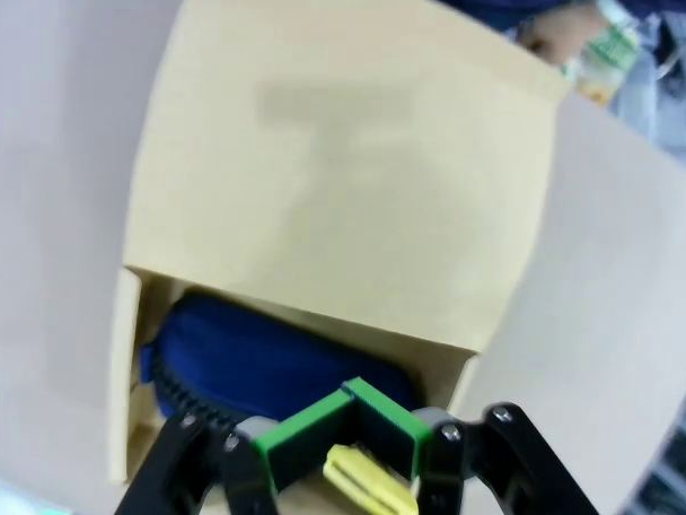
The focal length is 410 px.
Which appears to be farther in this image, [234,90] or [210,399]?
[210,399]

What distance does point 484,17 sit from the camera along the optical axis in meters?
0.36

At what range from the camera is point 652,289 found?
1.278ft

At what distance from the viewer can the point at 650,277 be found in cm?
38.5

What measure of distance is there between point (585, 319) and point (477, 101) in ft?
0.93

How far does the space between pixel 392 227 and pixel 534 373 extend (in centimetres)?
26.5

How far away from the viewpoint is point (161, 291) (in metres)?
0.30

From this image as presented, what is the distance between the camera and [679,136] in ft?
4.08

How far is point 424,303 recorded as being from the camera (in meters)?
0.25

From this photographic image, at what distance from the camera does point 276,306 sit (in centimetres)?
32.6

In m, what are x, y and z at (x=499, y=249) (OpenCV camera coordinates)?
(0.099, -0.006, 0.245)

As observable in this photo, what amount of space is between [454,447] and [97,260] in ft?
1.02

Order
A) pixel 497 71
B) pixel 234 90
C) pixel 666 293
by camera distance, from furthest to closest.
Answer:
pixel 666 293, pixel 497 71, pixel 234 90

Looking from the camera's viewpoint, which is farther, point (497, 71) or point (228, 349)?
point (228, 349)

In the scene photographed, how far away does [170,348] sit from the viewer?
0.804 feet

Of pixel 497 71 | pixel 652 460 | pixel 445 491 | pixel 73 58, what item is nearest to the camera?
pixel 445 491

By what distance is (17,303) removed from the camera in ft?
0.95

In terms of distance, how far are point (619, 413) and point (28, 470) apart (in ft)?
2.44

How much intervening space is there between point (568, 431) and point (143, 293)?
1.567ft

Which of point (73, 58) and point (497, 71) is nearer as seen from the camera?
point (497, 71)

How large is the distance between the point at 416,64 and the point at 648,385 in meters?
0.51

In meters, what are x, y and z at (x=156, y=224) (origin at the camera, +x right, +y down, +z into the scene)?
(-0.106, -0.019, 0.215)

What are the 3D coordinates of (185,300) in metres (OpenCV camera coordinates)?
(-0.118, 0.032, 0.290)
